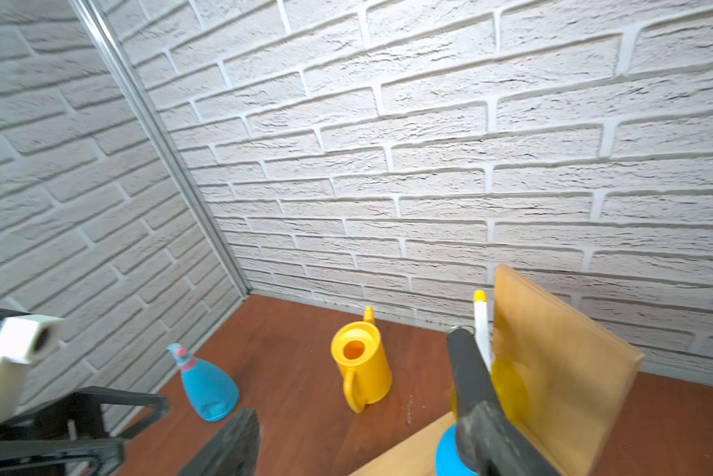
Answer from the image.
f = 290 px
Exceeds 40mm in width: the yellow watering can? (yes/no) yes
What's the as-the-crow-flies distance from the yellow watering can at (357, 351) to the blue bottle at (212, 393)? 315mm
